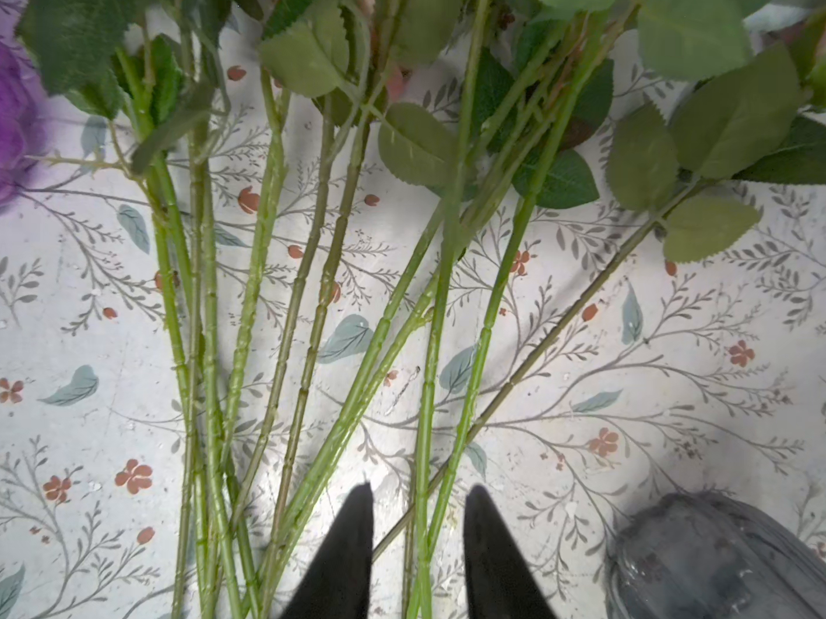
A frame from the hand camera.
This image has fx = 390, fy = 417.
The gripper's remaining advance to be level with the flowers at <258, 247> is 0.10 m.
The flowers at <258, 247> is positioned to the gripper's left.
